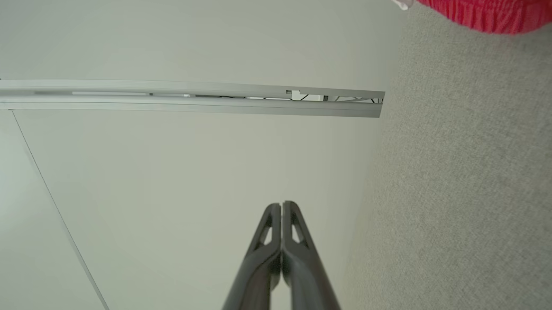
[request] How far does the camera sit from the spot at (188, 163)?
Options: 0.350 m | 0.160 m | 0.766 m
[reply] 0.766 m
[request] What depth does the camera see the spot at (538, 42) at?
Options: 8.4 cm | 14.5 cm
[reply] 14.5 cm
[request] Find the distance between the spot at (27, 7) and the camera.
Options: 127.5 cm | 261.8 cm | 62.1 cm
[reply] 62.1 cm
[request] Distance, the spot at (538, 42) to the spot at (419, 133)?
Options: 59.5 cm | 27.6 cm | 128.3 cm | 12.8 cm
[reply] 12.8 cm
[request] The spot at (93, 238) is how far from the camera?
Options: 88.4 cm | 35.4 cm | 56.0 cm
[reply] 88.4 cm
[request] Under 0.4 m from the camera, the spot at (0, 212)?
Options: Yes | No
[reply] No
